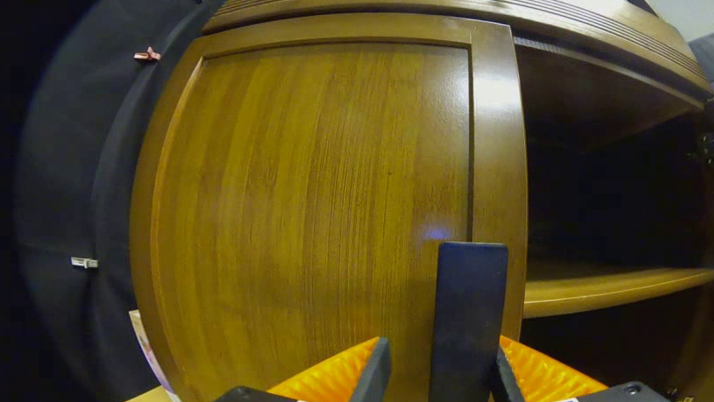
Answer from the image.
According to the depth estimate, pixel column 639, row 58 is 12.2 centimetres from the camera.
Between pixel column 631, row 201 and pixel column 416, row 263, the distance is 38.2 centimetres.
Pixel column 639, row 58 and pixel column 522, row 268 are 24.3 centimetres apart.
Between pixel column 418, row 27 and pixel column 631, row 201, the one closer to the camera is pixel column 418, row 27.
